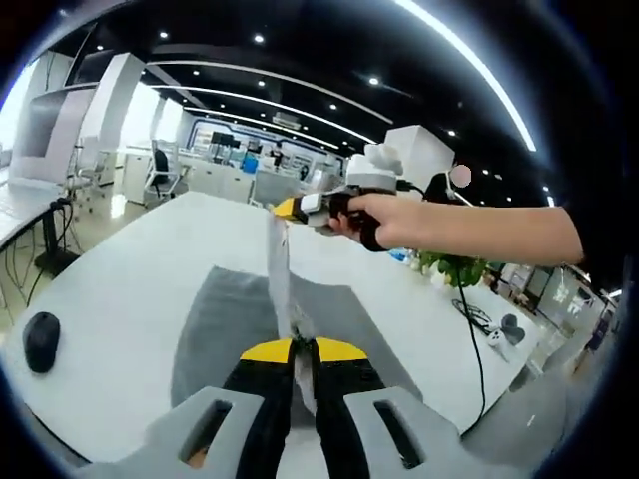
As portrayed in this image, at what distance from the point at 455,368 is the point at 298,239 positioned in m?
0.700

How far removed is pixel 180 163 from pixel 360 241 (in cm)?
301.7

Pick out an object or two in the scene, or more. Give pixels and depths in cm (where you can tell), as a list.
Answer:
- grey towel (225, 319): 30.7 cm
- white table (130, 269)
- black cable (471, 328)
- plant (451, 267): 74.0 cm
- black mouse (42, 338)
- narrow strip (278, 269)

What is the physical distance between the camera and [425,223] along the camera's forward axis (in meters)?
0.193

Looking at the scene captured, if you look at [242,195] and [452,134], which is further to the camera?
[452,134]

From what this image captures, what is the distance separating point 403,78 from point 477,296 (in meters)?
2.986

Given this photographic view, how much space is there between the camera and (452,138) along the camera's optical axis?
3015 mm

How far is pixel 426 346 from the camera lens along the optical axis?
1.310ft

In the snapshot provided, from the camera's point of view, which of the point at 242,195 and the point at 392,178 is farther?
the point at 242,195

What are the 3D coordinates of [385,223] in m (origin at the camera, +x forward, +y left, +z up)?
(0.224, -0.081, 0.022)

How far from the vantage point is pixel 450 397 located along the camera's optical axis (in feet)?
0.817

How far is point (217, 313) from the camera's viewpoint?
313 mm

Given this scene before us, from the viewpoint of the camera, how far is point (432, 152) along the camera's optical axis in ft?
10.331

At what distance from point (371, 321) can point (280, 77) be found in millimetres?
4442

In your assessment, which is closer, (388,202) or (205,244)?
(388,202)

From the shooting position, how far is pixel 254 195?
235.8 centimetres

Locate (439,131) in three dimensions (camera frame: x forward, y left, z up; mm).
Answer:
(3056, -2410, 2108)

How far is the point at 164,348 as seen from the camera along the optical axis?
8.04 inches
